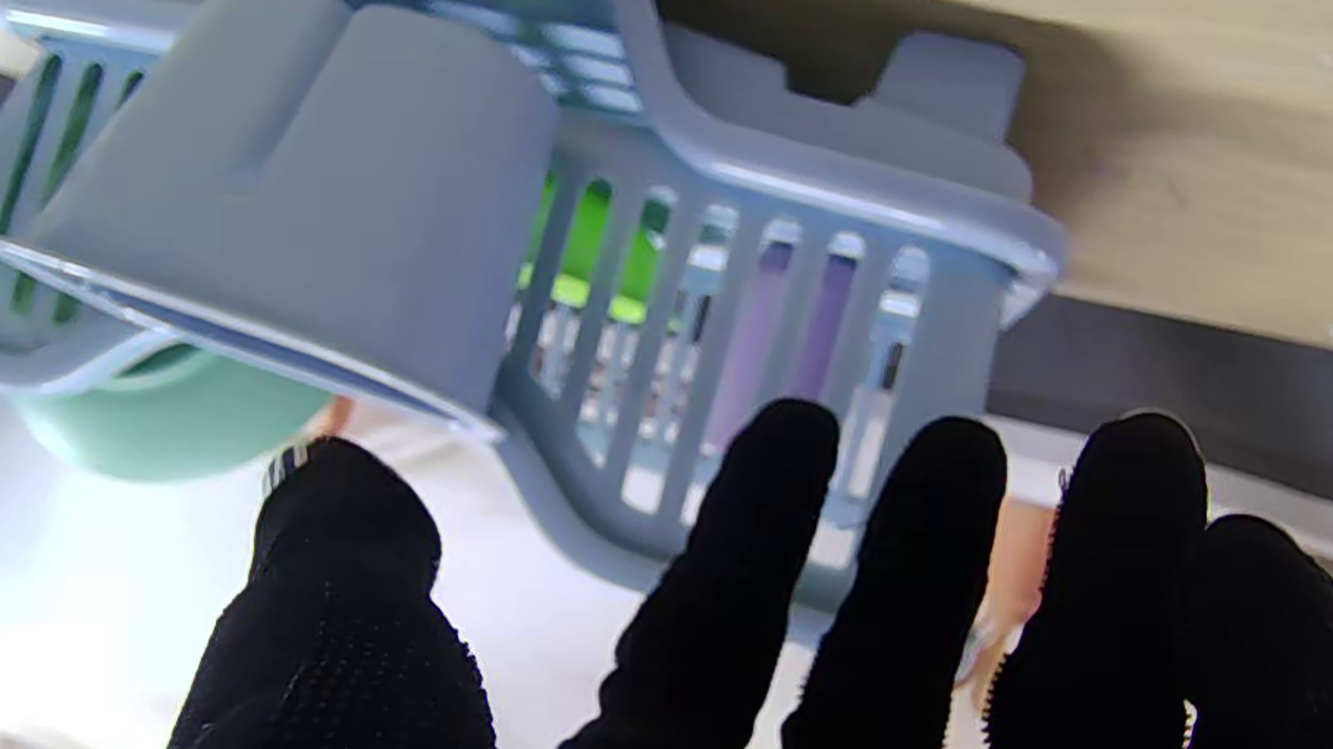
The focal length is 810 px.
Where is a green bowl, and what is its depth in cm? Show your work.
Position in the image: (193, 413)
Edge pixels: (155, 354), (193, 476)
Size in pixels = √((193 - 155)² + (476 - 354)²) = 128 px
Physical size ≈ 4.6 cm
Distance = focal length · physical size / size in pixels = 810 · 4.6 / 128 = 29.1 cm
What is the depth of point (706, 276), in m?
0.256
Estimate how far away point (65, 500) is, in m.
0.904
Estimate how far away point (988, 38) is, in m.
0.249
